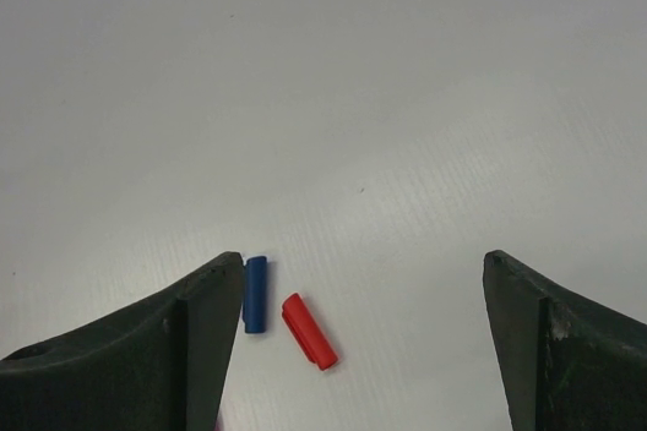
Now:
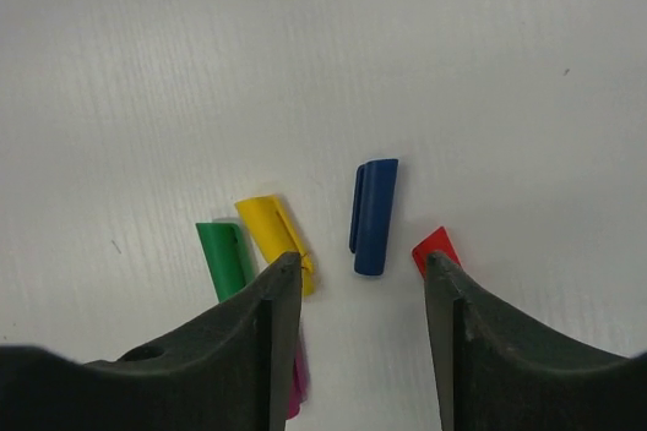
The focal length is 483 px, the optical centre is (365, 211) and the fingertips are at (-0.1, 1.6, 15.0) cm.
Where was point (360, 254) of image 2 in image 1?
[247, 317]
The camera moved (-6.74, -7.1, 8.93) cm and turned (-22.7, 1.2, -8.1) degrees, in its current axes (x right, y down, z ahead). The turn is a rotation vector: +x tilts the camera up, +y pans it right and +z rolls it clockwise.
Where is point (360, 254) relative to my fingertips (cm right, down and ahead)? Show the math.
Same point in image 1: (247, 317)
Lens distortion: small
With the camera's turn undone = (247, 317) rotated by (22.7, -1.2, 8.1) degrees = (236, 105)
Disparity in y = 105 - 254 = -149 px
Pixels from centre = 105 - 211 = -106 px
Depth = (focal length * move down - pixels from centre * move ahead) / disparity = (483 * (-7.1) - (-106) * 8.93) / (-149) = (-3429.3 - (-946.58)) / (-149) = -2482.72 / (-149) = 16.7 cm
Right of the camera = (x - centre x) * depth / focal length = (360 - 365) * 16.7 / 483 = -0.2 cm
Down from the camera = (y - centre y) * depth / focal length = (254 - 211) * 16.7 / 483 = 1.5 cm
Offset = (right, down, depth) - fingertips = (-0.2, 1.5, 16.7) - (-0.1, 1.6, 15.0) = (-0.1, -0.1, 1.7) cm
Would closing now pinch that exact spot? maybe
